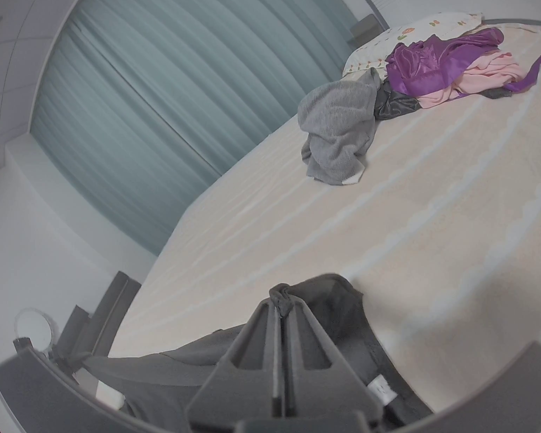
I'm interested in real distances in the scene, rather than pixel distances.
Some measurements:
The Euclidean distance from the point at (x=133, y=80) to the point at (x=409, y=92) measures one thousand eight hundred fifty millimetres.
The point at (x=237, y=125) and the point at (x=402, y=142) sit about one thousand three hundred forty-one millimetres from each other.
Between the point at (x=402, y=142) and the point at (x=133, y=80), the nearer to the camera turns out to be the point at (x=402, y=142).
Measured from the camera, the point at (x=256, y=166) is seven hundred twenty-eight millimetres away.
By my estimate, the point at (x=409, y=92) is two hundred thirty-seven millimetres from the camera.
